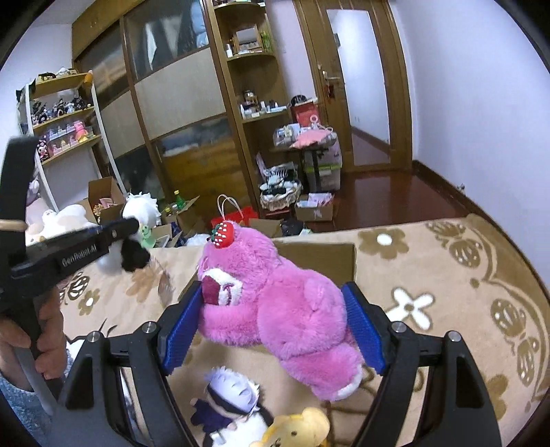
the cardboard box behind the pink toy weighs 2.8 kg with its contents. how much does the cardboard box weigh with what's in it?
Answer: 2.8 kg
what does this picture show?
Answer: a gripper holding a pink stuffed toy over a patterned rug in a room with a big wardrobe, shelves and a cardboard box.
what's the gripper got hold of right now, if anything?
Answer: it's holding a fluffy pink plush toy between its blue pads.
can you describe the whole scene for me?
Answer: a gripper with blue pads is in a bright room with a patterned beige rug, and there's a fluffy pink plush toy in front of an open cardboard box. more soft toys lie at the bottom of the view, and a hand is on a black device at the left. behind that are a tall wood-framed wardrobe, shelves with small items and a door with a glass panel.
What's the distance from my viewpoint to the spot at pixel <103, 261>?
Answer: 0.144 m or so.
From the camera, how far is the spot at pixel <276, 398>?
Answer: That's 0.226 m.
